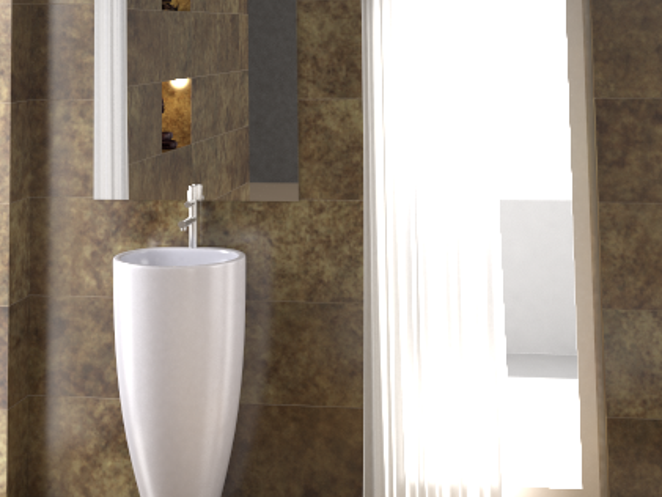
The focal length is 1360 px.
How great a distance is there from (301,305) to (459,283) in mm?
577

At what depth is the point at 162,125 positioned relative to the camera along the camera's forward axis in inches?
198

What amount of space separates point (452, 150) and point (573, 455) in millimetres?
1607

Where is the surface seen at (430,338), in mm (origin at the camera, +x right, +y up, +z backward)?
(341, -295, -4972)

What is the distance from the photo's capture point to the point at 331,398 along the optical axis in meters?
5.10

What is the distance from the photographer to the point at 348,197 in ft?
16.4

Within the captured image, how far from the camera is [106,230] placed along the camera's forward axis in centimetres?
514

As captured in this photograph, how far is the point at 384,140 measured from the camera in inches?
193

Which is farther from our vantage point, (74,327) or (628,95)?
(74,327)

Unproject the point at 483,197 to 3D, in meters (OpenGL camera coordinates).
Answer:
(0.53, 0.18, -4.87)

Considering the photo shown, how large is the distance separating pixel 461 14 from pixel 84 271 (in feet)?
5.51

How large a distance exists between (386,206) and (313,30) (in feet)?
2.20

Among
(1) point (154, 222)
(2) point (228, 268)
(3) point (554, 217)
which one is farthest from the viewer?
(3) point (554, 217)

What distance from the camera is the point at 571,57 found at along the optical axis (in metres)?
4.88

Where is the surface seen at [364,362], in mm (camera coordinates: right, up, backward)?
(113, -377, -5024)

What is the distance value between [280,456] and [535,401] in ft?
6.11

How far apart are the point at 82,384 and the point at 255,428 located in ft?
2.16

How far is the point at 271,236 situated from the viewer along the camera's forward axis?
505 centimetres

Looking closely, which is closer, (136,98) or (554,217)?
(136,98)

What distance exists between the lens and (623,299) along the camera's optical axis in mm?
4889

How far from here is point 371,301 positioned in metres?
4.99

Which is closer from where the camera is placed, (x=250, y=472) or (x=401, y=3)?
(x=401, y=3)

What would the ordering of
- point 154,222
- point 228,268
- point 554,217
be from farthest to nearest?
point 554,217 → point 154,222 → point 228,268
